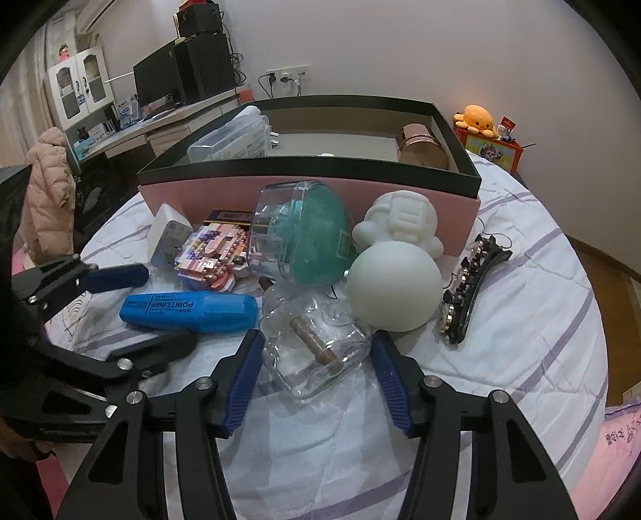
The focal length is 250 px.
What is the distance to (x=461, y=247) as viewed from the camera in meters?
0.144

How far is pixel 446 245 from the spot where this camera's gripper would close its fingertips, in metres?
0.103

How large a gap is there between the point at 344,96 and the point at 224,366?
0.348m

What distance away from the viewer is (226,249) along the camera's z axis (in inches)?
5.83

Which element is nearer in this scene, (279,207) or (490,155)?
(279,207)

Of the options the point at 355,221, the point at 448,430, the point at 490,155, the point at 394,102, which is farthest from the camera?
the point at 490,155

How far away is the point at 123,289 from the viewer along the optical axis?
15.9 centimetres

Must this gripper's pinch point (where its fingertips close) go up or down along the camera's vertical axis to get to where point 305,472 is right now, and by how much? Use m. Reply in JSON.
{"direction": "down", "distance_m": 0.048}

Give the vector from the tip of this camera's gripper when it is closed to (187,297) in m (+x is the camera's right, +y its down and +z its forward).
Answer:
(-0.077, -0.023, 0.003)

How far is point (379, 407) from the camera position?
3.83 inches

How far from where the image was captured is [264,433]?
94 mm

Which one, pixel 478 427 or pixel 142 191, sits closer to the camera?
pixel 478 427

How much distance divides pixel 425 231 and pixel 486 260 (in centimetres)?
6.3

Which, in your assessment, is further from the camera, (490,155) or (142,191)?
(490,155)

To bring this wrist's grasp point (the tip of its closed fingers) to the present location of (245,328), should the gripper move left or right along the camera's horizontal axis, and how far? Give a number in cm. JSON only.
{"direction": "left", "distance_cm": 4.0}

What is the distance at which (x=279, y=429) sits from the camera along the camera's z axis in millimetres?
95

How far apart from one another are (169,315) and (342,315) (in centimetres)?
10.0

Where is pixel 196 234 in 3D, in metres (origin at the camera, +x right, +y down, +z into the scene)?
(-0.086, -0.029, 0.163)

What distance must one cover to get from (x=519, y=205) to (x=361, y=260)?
20.7cm

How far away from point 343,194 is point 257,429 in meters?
0.136

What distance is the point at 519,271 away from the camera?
13.3 cm

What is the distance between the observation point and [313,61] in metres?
0.894

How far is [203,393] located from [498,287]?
169 millimetres

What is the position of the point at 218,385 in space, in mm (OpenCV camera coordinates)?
(-34, 39, 75)

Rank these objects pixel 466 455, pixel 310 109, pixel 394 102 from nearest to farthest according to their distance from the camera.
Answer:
pixel 466 455, pixel 394 102, pixel 310 109

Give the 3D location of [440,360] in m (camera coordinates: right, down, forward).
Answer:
(0.062, 0.043, 0.107)

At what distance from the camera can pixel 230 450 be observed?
8.8 cm
